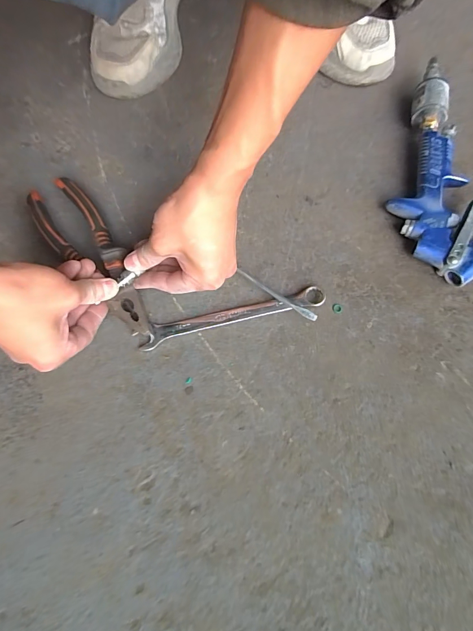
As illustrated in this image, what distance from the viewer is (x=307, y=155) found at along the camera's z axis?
411 mm

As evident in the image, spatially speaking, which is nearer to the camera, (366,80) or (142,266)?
(142,266)

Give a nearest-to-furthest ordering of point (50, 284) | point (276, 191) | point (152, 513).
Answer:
point (50, 284) < point (152, 513) < point (276, 191)

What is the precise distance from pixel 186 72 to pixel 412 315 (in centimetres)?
40.7

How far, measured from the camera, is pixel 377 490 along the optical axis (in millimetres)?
288

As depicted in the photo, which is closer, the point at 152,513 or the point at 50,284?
the point at 50,284

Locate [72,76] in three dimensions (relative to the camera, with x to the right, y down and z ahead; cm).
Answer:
(-21.1, -30.7, 45.2)

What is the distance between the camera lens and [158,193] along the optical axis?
39.5 centimetres

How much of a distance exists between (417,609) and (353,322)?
22.6cm

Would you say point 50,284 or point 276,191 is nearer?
point 50,284

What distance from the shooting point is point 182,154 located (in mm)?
411

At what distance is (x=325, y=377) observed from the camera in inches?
12.58

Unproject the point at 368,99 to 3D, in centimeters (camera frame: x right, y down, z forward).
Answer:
(16.3, -26.7, 43.4)

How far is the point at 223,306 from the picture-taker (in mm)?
345

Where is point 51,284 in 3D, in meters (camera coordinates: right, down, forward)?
(-0.134, -0.023, 0.256)

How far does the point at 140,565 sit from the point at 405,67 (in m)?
0.613

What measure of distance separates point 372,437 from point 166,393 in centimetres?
18.3

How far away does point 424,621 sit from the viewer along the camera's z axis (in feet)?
0.849

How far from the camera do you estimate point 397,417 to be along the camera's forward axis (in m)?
0.306

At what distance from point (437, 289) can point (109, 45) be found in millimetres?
460

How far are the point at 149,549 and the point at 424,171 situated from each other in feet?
1.441

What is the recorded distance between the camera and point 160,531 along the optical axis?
0.916ft

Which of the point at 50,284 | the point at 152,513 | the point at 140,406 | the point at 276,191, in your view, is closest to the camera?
the point at 50,284
